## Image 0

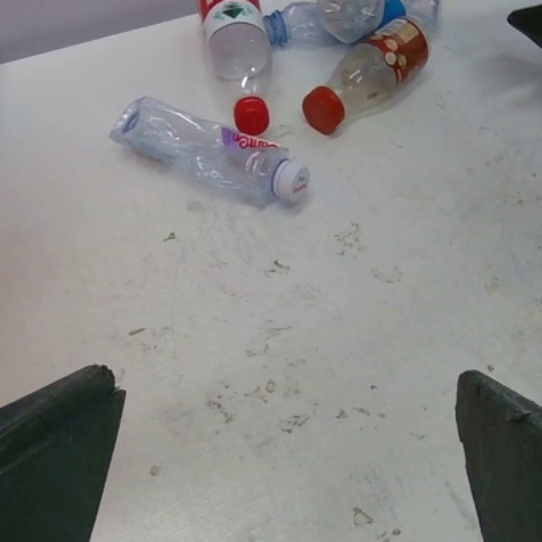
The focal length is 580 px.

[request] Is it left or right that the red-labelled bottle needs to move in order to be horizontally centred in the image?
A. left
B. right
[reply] A
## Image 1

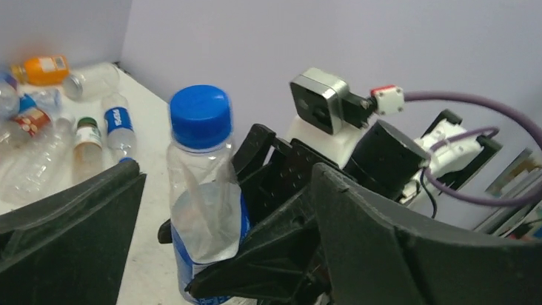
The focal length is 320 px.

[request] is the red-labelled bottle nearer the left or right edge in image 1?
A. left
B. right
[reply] A
